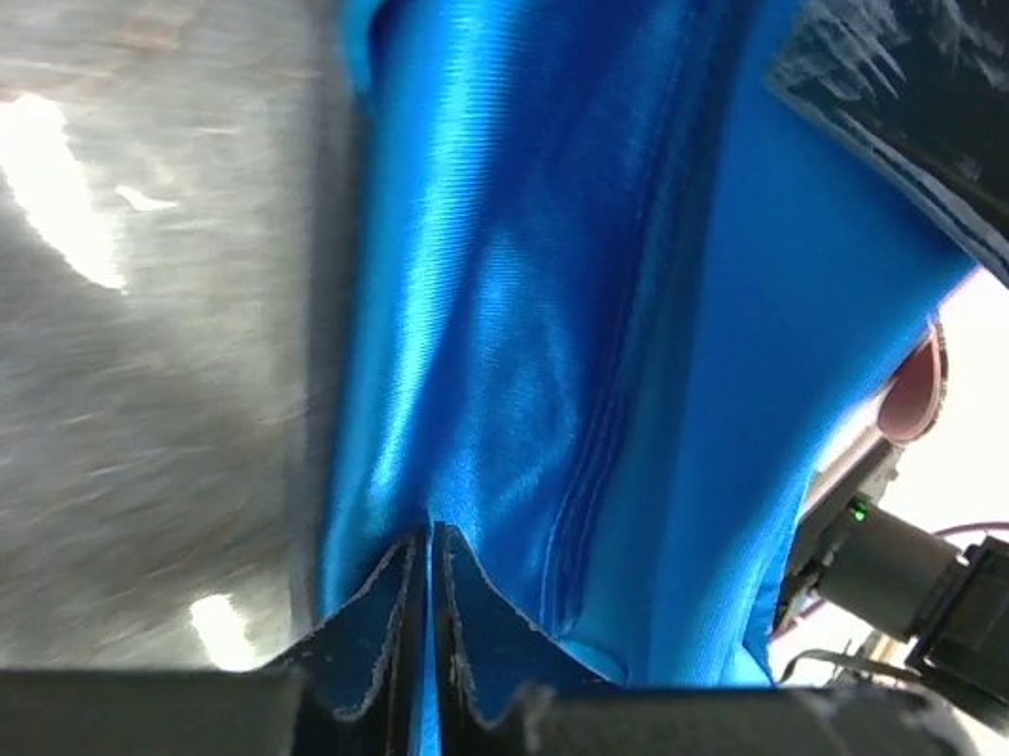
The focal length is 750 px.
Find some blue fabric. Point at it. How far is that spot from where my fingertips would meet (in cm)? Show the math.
Where the fingertips would meet: at (426, 545), depth ≈ 14.9 cm
Blue fabric: at (616, 340), depth ≈ 15.2 cm
Ahead = object depth - fingertip depth = 15.2 - 14.9 = 0.3 cm
Right of the fingertips ≈ 3.9 cm
Down from the fingertips ≈ -4.2 cm
Distance = √(ahead² + right² + down²) = √(0.3² + 3.9² + (-4.2)²) = 5.7 cm
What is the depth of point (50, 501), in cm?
9.5
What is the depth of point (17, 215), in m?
0.078
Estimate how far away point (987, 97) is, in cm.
9.5
